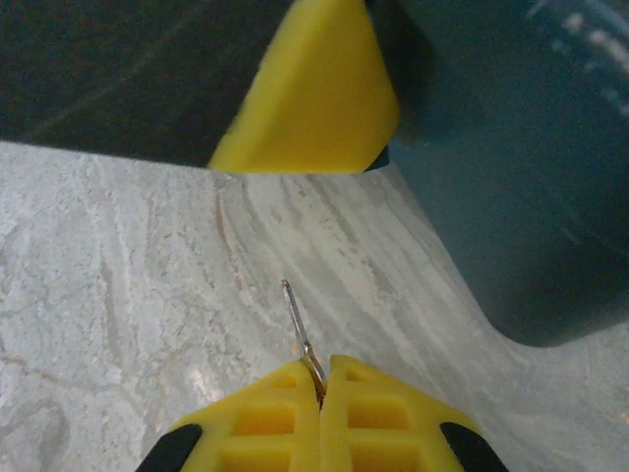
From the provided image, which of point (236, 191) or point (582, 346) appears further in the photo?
point (236, 191)

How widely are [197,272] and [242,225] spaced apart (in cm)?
2.5

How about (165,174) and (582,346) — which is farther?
(165,174)

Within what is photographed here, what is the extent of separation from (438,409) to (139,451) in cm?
10.9

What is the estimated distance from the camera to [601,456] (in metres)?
0.087

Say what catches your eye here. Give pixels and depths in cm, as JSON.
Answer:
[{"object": "thin metal key", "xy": [298, 324], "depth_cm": 12.0}]

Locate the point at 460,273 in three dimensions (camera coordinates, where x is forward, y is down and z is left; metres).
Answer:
(0.108, 0.011, -0.041)

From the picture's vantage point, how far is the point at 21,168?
0.208 meters

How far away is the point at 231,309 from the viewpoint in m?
0.134

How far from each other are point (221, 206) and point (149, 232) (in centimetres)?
3.5

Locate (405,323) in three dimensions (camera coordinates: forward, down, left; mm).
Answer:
(112, 25, -26)

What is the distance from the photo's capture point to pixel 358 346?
11.4cm

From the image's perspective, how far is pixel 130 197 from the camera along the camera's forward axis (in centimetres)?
17.0

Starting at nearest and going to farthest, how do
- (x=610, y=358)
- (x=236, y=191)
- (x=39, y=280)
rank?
(x=610, y=358) → (x=236, y=191) → (x=39, y=280)

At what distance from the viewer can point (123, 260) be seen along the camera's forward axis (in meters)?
0.159

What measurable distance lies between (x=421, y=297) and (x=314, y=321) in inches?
1.32

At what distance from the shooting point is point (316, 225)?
13.3 centimetres

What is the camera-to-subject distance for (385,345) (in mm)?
112
